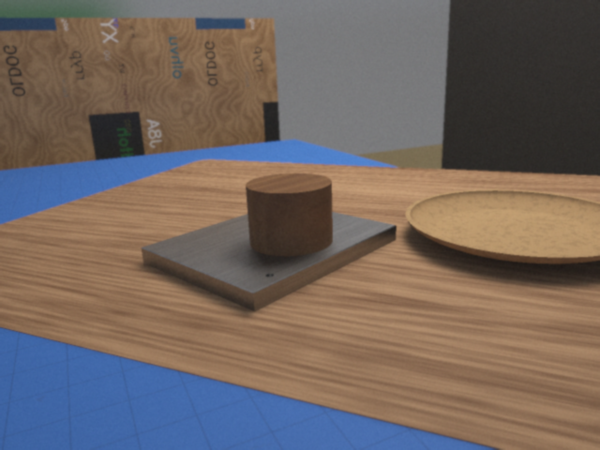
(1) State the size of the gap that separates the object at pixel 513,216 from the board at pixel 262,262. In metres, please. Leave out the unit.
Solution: 0.008
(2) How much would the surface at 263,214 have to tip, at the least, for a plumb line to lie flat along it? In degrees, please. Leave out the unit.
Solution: 0
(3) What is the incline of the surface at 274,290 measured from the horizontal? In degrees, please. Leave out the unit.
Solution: 90
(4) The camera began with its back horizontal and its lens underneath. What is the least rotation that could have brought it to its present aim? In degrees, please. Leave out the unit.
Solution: 72
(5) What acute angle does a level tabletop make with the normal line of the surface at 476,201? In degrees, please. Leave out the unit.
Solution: 62
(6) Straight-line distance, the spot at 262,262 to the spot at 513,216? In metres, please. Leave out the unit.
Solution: 0.184
